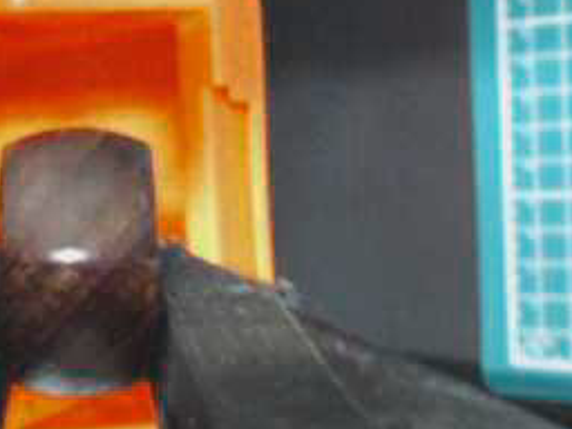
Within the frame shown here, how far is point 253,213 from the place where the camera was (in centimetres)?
30.8

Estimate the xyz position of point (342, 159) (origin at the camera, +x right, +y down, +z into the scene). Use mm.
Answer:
(19, -18, 475)

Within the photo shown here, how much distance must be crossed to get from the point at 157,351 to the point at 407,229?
1.044ft

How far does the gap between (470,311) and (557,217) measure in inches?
1.67

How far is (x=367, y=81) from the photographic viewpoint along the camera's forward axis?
1.530 feet

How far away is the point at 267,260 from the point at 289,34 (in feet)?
0.618

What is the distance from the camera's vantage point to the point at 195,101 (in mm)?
301

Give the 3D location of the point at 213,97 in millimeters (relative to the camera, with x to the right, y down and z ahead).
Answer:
(-15, -25, 299)

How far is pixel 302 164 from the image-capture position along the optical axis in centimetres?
48.6

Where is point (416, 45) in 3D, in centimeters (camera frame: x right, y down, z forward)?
(4.0, -5.3, 45.2)

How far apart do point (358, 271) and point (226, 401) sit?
1.199 ft

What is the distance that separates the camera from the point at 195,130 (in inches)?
11.87

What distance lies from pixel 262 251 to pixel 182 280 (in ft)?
0.551

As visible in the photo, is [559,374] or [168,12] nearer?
[168,12]

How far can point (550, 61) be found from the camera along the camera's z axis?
42.1cm

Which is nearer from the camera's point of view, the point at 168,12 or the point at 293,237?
the point at 168,12

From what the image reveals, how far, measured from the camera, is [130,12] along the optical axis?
0.965ft

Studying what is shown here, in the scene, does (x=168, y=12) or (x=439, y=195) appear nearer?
(x=168, y=12)

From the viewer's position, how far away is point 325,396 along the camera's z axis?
0.107 metres

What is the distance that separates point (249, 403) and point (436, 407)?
1.4 cm

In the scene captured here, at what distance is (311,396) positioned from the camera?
0.352 ft
